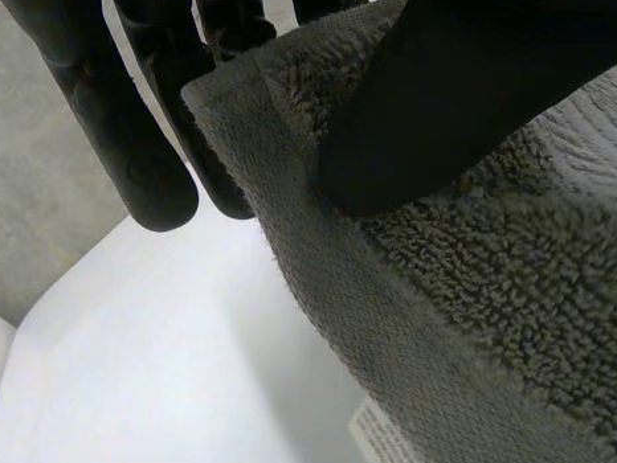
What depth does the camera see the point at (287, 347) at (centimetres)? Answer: It's about 22.4 cm away.
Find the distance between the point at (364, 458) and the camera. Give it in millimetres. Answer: About 163 mm.
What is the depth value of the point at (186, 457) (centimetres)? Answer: It's about 21.6 cm away.
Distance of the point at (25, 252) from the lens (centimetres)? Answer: 53.2 cm from the camera.
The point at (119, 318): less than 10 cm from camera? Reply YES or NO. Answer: NO
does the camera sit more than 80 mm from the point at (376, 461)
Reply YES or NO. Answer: YES
